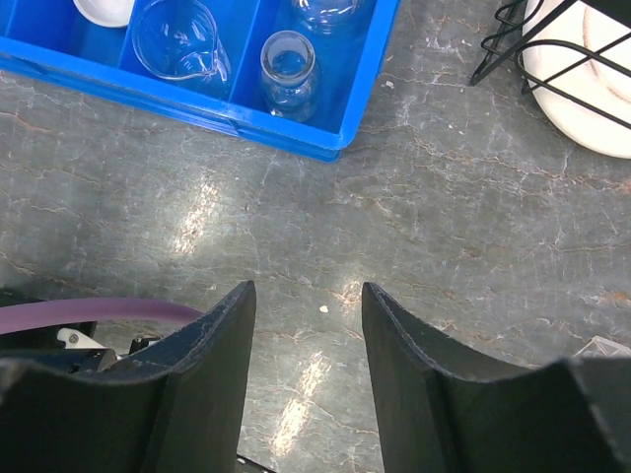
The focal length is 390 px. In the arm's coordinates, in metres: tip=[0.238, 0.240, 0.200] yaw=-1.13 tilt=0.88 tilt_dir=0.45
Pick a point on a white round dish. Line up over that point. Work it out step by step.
White round dish: pixel (595, 83)
Where the gripper would land: (312, 265)
Error right in the image ≈ 0.212 m
Error up in the image ≈ 0.138 m
Image right, in the arm's axes = (cos(yaw), sin(yaw)) = (cos(-1.13), sin(-1.13)) = (0.427, -0.904)
Image up, in the arm's axes = (-sin(yaw), cos(yaw)) = (0.904, 0.427)
Move = error right × image right + error up × image up = 0.212 × (0.427, -0.904) + 0.138 × (0.904, 0.427) = (0.215, -0.133) m
Target = tip + move = (0.238, 0.240) + (0.215, -0.133) = (0.453, 0.107) m
Distance to move = √(0.215² + (-0.133)²) = 0.253 m
Already lined up (within 0.02 m)? 0.253 ≥ 0.02, so no
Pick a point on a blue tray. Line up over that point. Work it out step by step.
Blue tray: pixel (57, 61)
Where the gripper would land: (312, 265)
Error right in the image ≈ -0.163 m
Error up in the image ≈ 0.137 m
Image right, in the arm's axes = (cos(yaw), sin(yaw)) = (cos(-1.13), sin(-1.13)) = (0.427, -0.904)
Image up, in the arm's axes = (-sin(yaw), cos(yaw)) = (0.904, 0.427)
Move = error right × image right + error up × image up = -0.163 × (0.427, -0.904) + 0.137 × (0.904, 0.427) = (0.054, 0.206) m
Target = tip + move = (0.238, 0.240) + (0.054, 0.206) = (0.292, 0.446) m
Distance to move = √(0.054² + 0.206²) = 0.213 m
Already lined up (within 0.02 m)? 0.213 ≥ 0.02, so no
